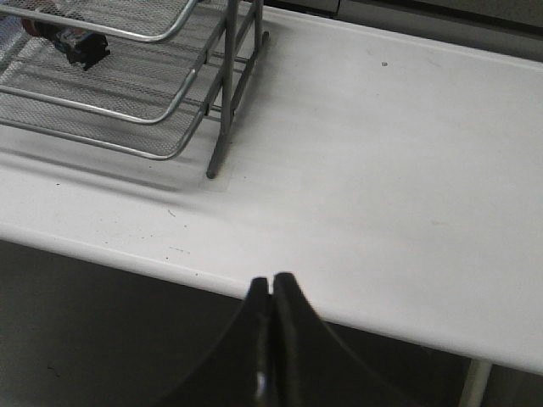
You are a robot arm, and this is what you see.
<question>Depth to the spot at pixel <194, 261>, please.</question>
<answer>386 millimeters</answer>
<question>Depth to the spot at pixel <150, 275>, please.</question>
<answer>385 millimeters</answer>
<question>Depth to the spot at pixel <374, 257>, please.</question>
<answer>406 millimeters</answer>
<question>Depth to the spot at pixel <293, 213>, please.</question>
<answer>429 millimeters</answer>
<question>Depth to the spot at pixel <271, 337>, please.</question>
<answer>88 millimeters</answer>
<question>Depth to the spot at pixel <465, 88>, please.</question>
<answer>582 millimeters</answer>
